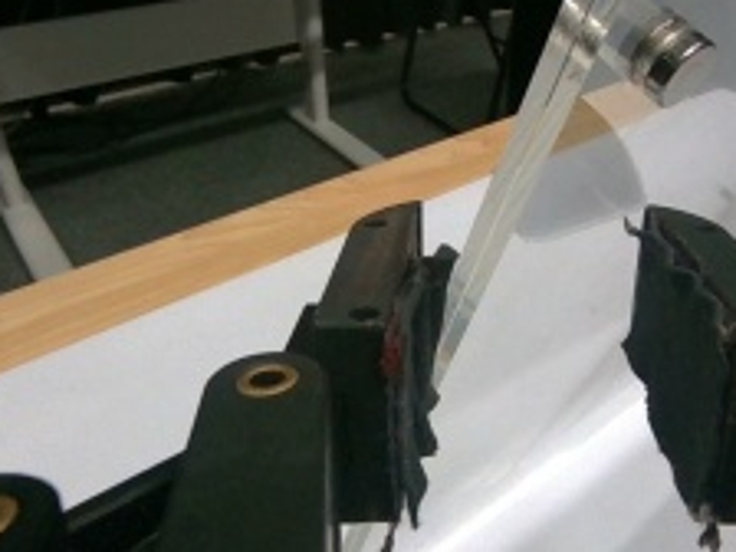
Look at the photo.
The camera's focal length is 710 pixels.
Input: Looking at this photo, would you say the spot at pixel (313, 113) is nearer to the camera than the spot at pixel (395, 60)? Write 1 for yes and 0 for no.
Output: 1
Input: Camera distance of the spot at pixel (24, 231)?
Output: 1.6 metres
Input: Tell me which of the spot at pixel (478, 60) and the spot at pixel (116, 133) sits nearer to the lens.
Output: The spot at pixel (116, 133)
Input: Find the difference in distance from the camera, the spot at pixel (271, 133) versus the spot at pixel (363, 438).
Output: 1.9 metres
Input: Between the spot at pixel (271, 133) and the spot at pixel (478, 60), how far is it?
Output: 0.9 metres
